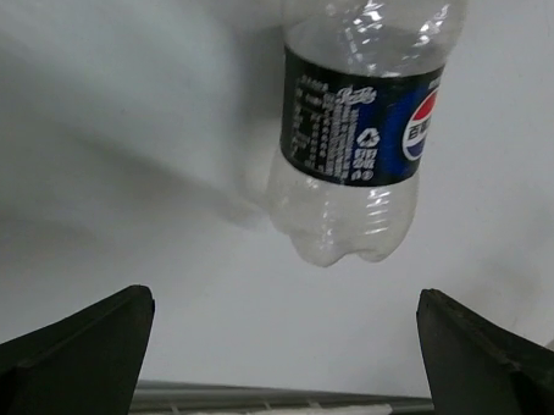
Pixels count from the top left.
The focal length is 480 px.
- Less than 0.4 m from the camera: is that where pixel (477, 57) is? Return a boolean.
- true
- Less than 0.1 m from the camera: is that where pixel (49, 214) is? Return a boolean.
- false
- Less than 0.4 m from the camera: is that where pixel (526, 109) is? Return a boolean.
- true
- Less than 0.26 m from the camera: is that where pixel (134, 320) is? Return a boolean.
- true
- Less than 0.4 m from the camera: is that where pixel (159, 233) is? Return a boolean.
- true
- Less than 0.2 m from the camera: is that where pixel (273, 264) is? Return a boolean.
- false
